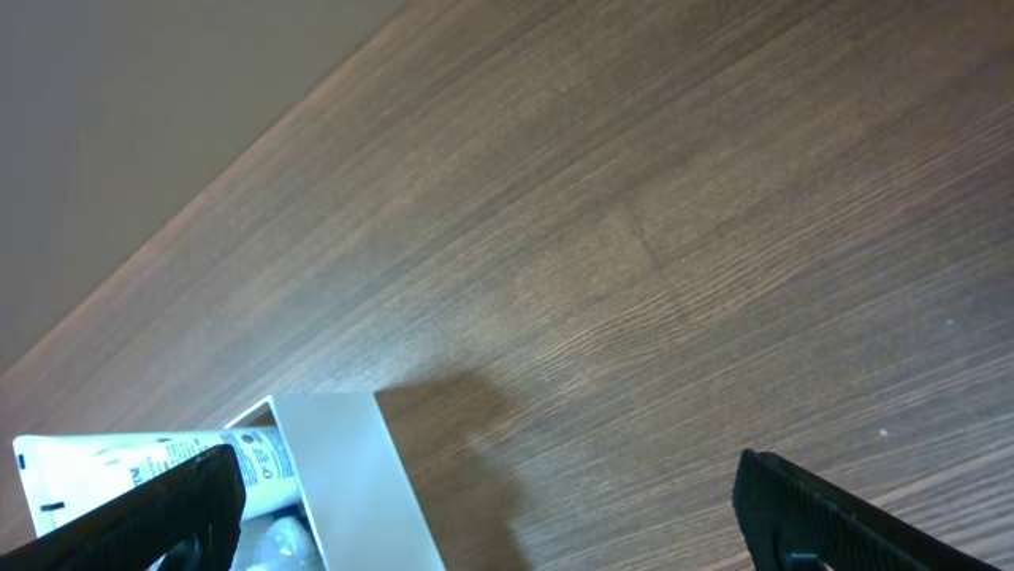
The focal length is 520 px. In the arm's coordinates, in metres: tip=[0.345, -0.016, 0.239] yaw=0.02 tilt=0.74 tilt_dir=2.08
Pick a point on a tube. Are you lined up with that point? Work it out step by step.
Tube: pixel (80, 470)
Where the gripper would land if it went straight down: (662, 418)
Gap right in the image: about -0.238 m
Gap up in the image: about -0.021 m
Image right, in the arm's axes = (cos(yaw), sin(yaw)) = (cos(0.02), sin(0.02)) = (1.000, 0.020)
Image up, in the arm's axes = (-sin(yaw), cos(yaw)) = (-0.020, 1.000)
Move = gap right * image right + gap up * image up = -0.238 * (1.000, 0.020) + (-0.021) * (-0.020, 1.000) = (-0.238, -0.026) m
Goal = tip + move = (0.345, -0.016) + (-0.238, -0.026) = (0.107, -0.042) m
Length of the move = sqrt((-0.238)^2 + (-0.026)^2) = 0.239 m
Lined up (within 0.02 m)? 0.239 >= 0.02, so no
